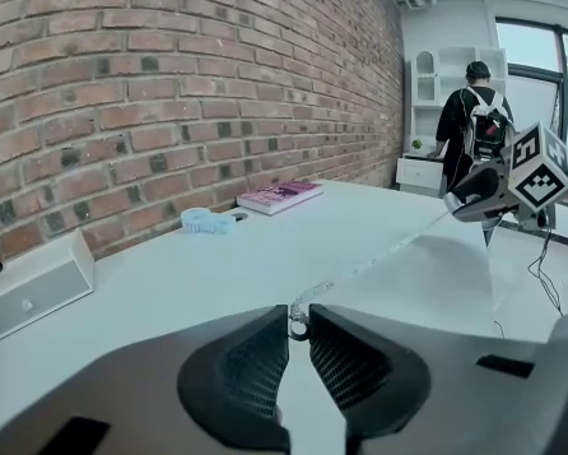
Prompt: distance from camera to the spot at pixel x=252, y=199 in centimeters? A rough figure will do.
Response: 53 cm.

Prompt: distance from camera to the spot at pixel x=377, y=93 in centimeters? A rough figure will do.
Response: 115 cm.

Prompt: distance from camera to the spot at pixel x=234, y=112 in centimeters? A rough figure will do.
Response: 49 cm.

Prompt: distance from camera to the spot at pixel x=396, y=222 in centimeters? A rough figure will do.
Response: 40 cm.

